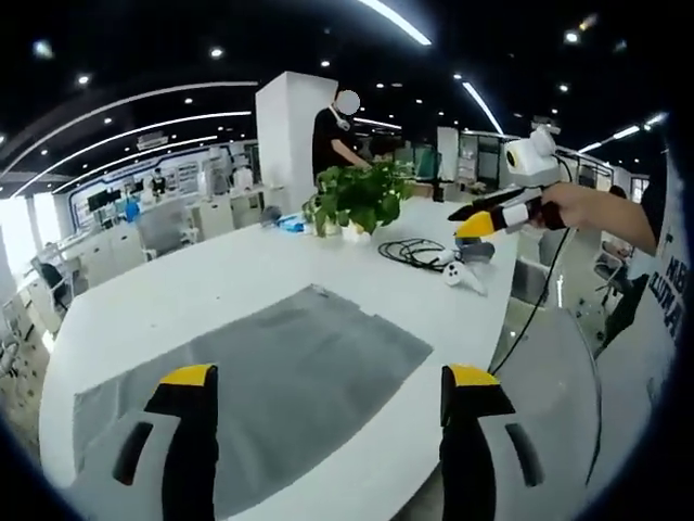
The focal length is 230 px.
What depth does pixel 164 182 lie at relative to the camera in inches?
176.98

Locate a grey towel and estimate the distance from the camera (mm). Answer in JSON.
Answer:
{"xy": [284, 375], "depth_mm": 332}

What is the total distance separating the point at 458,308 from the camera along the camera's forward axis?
0.464 m

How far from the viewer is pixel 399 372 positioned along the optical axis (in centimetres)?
33.1

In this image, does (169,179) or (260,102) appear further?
(169,179)

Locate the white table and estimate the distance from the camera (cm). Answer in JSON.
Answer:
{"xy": [217, 277], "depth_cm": 65.3}

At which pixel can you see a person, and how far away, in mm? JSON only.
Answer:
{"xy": [334, 136], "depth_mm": 1586}

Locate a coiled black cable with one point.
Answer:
(418, 251)

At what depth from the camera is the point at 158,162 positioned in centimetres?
428.7

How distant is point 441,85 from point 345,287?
182.39 inches

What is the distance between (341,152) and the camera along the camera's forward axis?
1.599 metres

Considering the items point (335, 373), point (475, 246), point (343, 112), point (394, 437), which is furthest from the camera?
point (343, 112)

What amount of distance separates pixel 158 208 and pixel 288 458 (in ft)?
8.540

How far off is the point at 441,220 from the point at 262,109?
3739mm

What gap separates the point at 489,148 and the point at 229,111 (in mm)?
6362

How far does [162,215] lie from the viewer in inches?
73.31

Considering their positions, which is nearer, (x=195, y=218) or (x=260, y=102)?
(x=195, y=218)

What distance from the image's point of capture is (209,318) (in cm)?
46.7

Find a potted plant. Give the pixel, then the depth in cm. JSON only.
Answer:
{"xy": [359, 197], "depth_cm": 72.6}

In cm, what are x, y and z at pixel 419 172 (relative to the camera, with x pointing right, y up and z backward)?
(68.1, 78.1, -175.8)

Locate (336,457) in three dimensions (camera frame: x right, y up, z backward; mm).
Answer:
(-3, -237, -208)

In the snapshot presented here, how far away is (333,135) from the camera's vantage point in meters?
1.579
